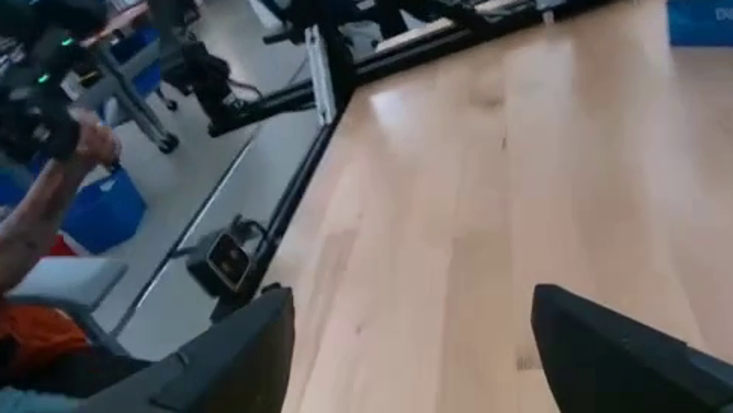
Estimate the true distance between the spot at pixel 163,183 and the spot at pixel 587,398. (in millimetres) Around 3857 mm.
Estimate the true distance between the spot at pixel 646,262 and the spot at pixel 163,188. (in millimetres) Around 3632 mm.
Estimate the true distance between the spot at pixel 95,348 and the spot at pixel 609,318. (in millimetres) Around 1086 mm.
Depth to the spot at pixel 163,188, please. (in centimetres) Around 353.9 cm.
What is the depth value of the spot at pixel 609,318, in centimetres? Around 8.6 cm.
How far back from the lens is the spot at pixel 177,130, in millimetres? Around 4523 mm.
